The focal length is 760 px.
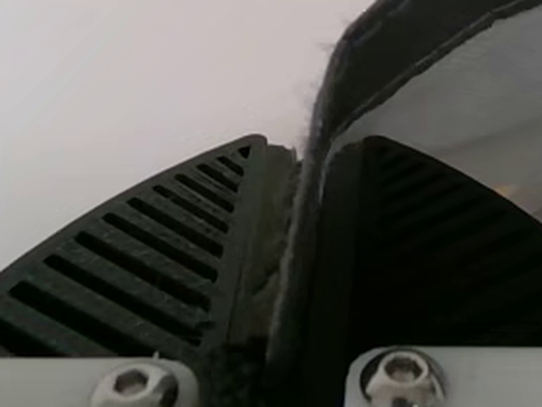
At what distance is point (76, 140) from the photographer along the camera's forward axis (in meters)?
0.511

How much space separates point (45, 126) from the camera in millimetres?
501

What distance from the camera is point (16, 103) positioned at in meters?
0.485

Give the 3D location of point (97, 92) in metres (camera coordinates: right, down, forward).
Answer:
(-0.106, -0.070, 0.479)

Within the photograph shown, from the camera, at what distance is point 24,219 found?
0.569m

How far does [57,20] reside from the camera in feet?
1.473

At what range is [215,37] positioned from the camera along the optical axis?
45.3 centimetres

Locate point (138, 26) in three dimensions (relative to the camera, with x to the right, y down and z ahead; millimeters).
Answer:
(-77, -104, 446)

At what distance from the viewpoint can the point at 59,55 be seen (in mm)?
461

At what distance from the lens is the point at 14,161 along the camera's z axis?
52.3 centimetres

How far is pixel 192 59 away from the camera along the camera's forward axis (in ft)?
1.522

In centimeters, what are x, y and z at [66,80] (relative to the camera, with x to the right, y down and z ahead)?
(-12.4, -7.6, 47.3)
